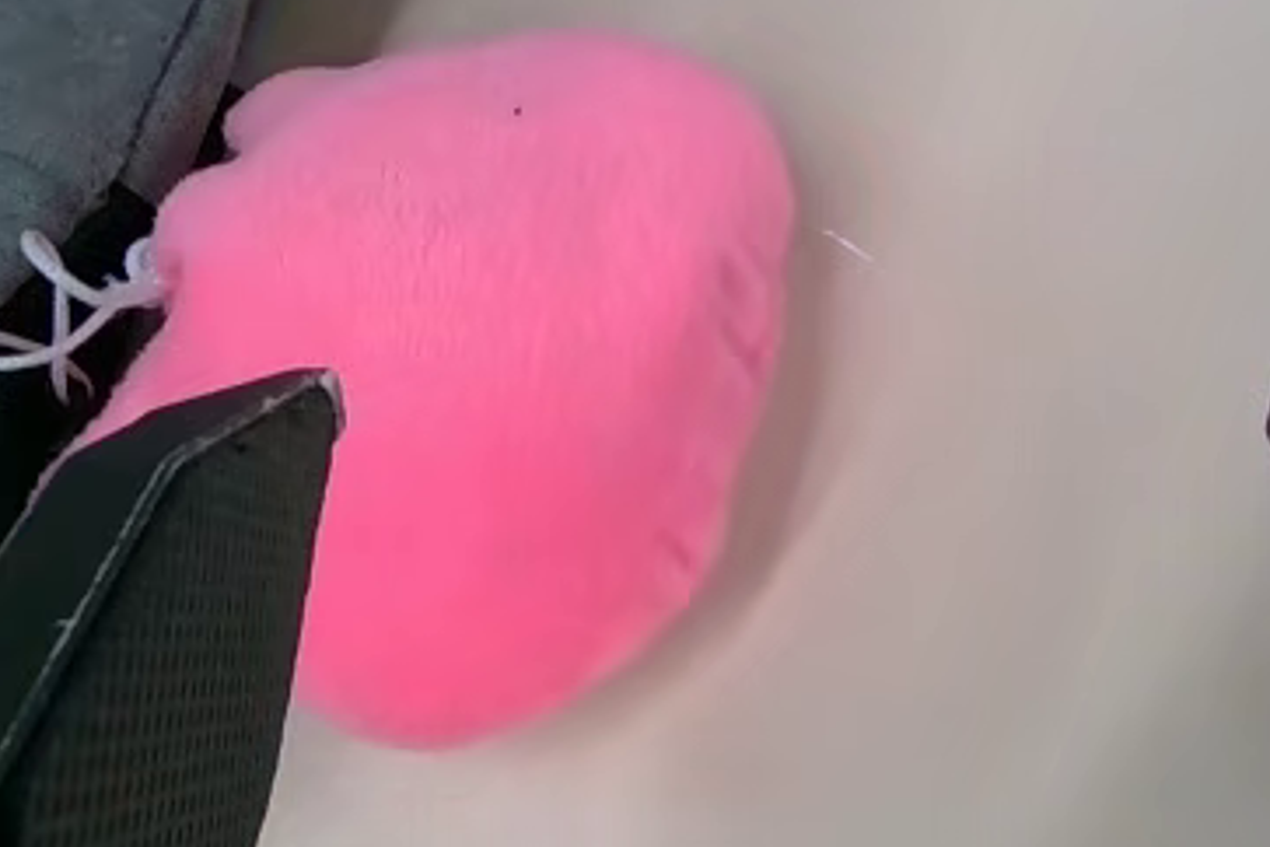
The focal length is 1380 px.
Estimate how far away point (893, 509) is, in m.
0.186
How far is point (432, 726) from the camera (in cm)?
16.4
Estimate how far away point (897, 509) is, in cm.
18.6
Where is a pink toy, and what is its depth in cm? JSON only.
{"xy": [498, 376], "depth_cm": 16.2}
